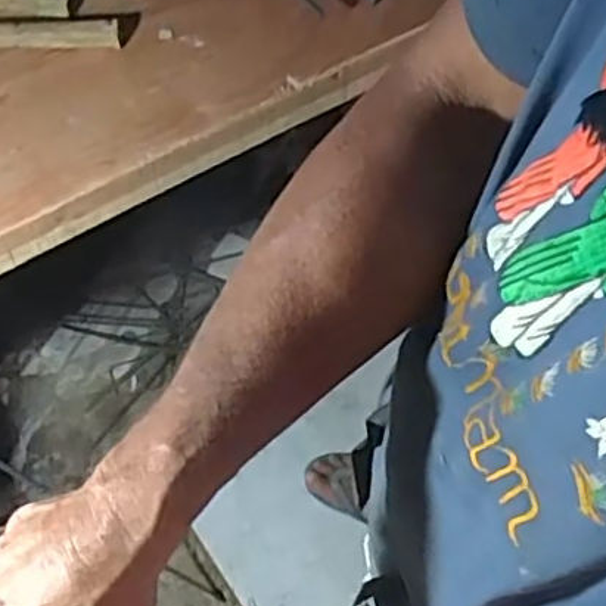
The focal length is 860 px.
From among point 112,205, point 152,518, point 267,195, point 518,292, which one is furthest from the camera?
point 267,195

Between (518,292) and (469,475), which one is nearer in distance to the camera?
(518,292)

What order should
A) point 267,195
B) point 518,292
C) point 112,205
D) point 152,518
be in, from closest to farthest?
1. point 518,292
2. point 152,518
3. point 112,205
4. point 267,195

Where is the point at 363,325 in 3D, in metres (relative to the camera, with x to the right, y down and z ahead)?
(0.029, 0.011, 0.410)

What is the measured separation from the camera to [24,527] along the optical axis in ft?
1.361

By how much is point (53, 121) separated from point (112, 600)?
0.719m

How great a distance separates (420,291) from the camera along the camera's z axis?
1.373 ft

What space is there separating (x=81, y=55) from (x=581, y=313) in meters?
0.863

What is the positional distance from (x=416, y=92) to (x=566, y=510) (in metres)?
0.193

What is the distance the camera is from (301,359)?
1.302 feet

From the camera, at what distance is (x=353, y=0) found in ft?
3.488

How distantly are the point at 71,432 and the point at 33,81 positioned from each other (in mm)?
791

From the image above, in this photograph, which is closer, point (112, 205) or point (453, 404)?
point (453, 404)

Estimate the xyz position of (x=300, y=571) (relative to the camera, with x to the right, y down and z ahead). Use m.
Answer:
(-0.005, 0.457, 1.434)

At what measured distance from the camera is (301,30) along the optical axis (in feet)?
3.425

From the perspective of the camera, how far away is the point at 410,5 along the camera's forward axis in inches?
41.54

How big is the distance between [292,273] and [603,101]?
16.4 cm

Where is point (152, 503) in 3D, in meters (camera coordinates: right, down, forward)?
(-0.067, 0.089, 0.376)

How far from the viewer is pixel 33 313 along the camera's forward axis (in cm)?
171.8

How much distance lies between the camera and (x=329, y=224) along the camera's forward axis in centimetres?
38.9

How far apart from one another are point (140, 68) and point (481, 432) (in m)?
0.777

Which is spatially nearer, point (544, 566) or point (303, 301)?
point (544, 566)

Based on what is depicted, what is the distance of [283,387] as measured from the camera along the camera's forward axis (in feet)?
1.304
